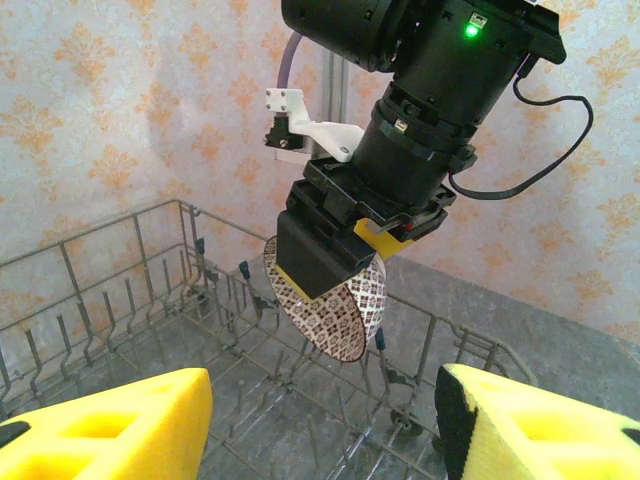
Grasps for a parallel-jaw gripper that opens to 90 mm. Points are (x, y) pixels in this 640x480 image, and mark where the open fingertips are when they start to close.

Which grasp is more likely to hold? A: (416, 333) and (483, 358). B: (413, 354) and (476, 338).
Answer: B

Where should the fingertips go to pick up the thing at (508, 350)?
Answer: [[422, 346], [444, 332]]

